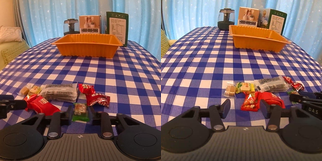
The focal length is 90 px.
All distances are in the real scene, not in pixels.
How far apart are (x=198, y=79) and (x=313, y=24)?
3.597 ft

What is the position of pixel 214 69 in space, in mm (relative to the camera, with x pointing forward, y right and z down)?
(262, -79, -31)

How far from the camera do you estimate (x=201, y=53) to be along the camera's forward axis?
1.047ft

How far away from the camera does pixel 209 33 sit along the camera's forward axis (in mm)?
501

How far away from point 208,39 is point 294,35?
849mm

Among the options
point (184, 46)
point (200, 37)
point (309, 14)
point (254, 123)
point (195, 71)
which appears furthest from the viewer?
point (309, 14)

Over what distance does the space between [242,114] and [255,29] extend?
474 mm

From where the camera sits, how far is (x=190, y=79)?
22.3 cm

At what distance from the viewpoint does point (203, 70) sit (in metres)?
0.255

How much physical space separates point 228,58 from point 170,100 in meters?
0.229

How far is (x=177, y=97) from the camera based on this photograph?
6.88 inches

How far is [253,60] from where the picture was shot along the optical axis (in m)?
0.322

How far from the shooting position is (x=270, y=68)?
0.296m

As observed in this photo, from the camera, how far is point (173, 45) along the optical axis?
1.187 feet

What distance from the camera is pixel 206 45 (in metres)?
0.372

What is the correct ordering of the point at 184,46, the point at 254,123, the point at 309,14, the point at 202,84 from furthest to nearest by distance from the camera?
the point at 309,14
the point at 184,46
the point at 202,84
the point at 254,123

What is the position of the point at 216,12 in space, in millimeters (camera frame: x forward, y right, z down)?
(727, -265, -691)

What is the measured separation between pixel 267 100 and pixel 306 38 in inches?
38.64

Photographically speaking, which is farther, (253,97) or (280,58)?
(280,58)

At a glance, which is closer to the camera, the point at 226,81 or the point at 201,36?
the point at 226,81

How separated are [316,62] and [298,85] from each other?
0.365 meters

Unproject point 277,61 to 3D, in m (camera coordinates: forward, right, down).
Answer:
(0.343, 0.142, -0.078)

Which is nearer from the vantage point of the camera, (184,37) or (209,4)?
(184,37)
